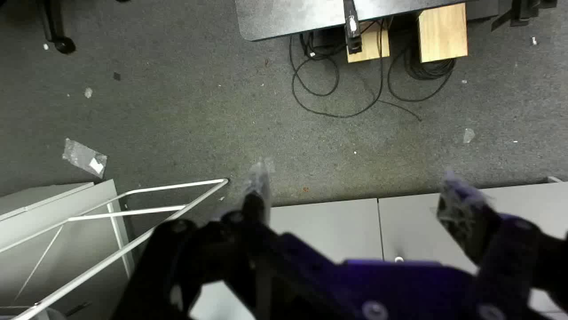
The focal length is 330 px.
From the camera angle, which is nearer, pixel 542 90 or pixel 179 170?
pixel 542 90

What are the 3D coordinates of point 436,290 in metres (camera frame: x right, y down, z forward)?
(0.040, 0.034, 0.086)

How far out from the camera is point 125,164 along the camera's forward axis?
1665 millimetres

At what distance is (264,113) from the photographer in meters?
1.398

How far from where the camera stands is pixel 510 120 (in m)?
1.141

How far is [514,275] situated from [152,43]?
164.4cm

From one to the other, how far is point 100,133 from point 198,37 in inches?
28.88

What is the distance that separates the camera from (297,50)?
1.308 meters

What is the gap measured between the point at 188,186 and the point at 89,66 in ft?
2.490

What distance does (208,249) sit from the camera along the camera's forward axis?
0.110 meters

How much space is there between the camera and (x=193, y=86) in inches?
57.80

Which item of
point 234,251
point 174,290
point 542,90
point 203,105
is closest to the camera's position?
point 174,290

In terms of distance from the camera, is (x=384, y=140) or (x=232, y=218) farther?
(x=384, y=140)

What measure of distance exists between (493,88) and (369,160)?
49.0cm

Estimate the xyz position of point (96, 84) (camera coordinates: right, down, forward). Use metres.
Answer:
(-0.937, -0.372, 1.603)

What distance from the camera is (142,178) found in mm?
1654

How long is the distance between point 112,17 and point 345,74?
1.112m

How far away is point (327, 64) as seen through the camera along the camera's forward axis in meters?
1.274

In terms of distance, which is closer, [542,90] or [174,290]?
[174,290]

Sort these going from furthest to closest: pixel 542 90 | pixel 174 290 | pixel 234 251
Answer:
pixel 542 90
pixel 234 251
pixel 174 290

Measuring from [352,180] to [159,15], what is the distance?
3.644 feet

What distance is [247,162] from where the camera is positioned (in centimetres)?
146.8

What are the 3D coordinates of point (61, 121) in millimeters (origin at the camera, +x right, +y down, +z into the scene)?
(-1175, -202, 1705)
